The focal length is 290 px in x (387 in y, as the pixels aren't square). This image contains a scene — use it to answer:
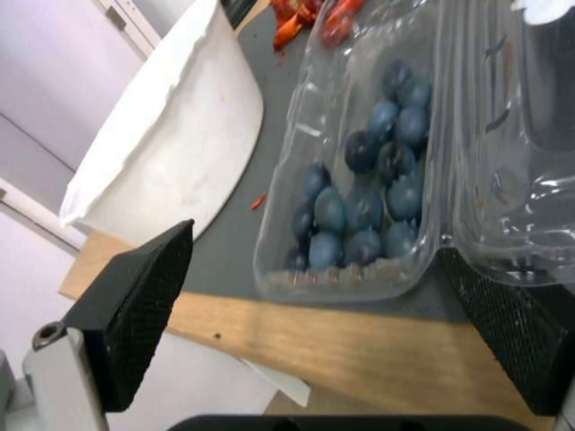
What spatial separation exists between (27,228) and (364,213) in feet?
2.29

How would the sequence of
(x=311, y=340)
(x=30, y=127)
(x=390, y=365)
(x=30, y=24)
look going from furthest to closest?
(x=30, y=127) > (x=30, y=24) > (x=311, y=340) > (x=390, y=365)

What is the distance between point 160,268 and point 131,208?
0.17m

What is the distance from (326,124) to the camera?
232 millimetres

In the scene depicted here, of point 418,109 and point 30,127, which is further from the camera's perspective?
point 30,127

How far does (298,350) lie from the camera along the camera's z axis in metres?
0.16

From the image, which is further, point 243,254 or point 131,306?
point 243,254

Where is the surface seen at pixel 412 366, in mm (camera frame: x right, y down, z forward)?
(51, 46, 119)

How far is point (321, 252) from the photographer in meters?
0.15

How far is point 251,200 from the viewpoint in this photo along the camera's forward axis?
0.25m

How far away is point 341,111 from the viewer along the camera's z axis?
0.736ft

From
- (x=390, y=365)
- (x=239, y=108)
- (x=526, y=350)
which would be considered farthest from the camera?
(x=239, y=108)

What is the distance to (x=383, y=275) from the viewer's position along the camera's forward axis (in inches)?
5.13

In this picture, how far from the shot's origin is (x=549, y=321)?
68mm

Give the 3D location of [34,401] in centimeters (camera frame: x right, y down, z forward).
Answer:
(-5.0, 2.8, 5.8)

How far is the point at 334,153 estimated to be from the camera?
202 millimetres

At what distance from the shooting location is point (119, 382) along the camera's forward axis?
0.234 feet

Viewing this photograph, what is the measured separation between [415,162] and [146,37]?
2.897ft

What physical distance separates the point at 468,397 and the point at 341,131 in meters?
0.15

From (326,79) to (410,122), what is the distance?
133mm

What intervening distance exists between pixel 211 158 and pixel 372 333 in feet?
0.57

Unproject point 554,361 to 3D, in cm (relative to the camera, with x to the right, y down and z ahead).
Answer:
(6.2, 2.5, 6.7)

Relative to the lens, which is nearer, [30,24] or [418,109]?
[418,109]
